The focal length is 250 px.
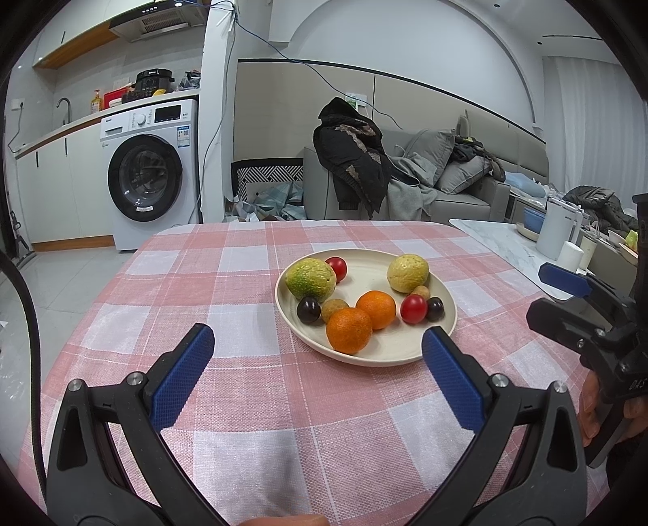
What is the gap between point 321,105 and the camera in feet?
6.584

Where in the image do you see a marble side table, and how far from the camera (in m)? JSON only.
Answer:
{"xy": [498, 239], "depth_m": 0.899}

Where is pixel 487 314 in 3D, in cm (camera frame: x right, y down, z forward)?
(24.7, 9.0, 29.4)

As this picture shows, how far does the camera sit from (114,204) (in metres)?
1.155

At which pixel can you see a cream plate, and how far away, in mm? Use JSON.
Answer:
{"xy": [391, 351], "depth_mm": 240}

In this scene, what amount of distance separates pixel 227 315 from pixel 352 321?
0.151 meters

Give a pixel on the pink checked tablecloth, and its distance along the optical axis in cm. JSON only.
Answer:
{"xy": [251, 283], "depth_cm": 34.3}

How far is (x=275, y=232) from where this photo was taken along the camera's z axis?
51.0 cm

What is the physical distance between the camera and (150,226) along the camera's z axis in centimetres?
127.1

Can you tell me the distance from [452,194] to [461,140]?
1.782 feet

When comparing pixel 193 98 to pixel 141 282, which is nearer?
pixel 141 282

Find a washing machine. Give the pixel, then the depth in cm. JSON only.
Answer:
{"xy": [146, 174], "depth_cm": 125.3}

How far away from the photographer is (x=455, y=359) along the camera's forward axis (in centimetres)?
7.8

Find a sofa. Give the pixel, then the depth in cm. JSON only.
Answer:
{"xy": [460, 206], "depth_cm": 152.6}

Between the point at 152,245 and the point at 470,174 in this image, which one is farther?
the point at 470,174

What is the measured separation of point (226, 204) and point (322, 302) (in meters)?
1.298

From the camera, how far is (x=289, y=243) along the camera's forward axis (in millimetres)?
465

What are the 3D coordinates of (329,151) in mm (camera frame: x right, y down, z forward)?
(57, -516, 1191)

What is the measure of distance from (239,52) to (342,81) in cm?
100.2

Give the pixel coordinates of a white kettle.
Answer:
(555,235)

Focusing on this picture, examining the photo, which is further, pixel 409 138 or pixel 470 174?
pixel 409 138

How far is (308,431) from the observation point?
16.1 centimetres

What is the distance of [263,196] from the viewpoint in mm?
2154
